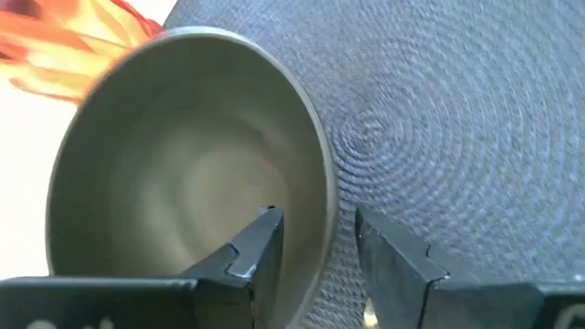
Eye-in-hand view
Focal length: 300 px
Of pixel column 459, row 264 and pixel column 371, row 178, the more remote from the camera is pixel column 371, row 178.
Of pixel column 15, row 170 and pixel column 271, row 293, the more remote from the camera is pixel column 15, row 170.
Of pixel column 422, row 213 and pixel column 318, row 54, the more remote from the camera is pixel column 318, row 54.
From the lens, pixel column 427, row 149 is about 16.3cm away.
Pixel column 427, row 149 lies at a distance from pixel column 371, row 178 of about 3.4cm.
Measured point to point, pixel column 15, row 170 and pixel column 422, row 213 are 39.8cm apart.
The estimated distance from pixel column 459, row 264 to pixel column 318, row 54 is 16.6cm.
